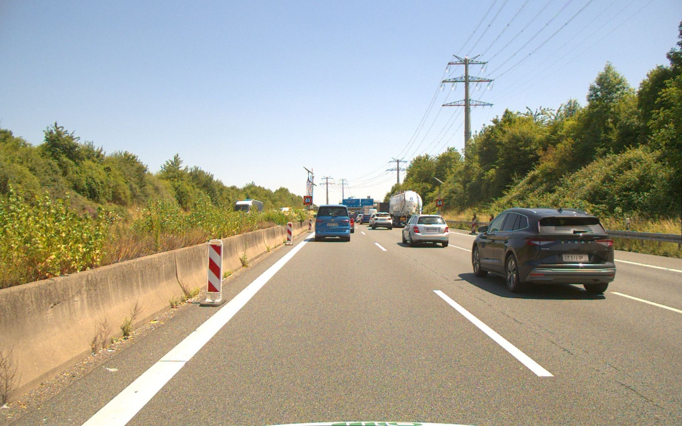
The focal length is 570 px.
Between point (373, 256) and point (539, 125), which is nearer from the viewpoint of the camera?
point (373, 256)

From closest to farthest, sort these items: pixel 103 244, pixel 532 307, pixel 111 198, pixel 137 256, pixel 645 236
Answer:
1. pixel 103 244
2. pixel 137 256
3. pixel 532 307
4. pixel 645 236
5. pixel 111 198

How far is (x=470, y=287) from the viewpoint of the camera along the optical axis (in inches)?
461

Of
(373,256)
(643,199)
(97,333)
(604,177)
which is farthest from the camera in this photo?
(604,177)

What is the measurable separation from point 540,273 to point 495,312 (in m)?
1.88

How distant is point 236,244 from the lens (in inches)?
618

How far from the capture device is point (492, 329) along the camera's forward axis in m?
7.55

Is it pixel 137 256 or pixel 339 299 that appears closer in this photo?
pixel 137 256

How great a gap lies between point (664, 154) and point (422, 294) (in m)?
29.9

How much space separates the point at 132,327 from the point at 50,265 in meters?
1.52

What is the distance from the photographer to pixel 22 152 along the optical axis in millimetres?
57782

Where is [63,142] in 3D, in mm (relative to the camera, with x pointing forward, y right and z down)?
(61042, -30150, -6784)

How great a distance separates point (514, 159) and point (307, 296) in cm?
5781

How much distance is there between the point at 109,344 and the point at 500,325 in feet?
16.1

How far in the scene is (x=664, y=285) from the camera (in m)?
12.3

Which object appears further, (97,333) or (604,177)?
(604,177)

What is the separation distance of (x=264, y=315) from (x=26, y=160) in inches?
2100

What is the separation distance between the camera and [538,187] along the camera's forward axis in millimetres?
51783

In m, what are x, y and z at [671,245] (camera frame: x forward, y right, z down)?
(22.30, 12.62, 1.32)

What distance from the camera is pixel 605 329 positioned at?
7.49m

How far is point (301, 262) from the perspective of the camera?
1733 centimetres

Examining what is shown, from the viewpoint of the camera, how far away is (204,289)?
11.0m

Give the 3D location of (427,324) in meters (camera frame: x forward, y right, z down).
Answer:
(7.83, 1.11, 1.50)
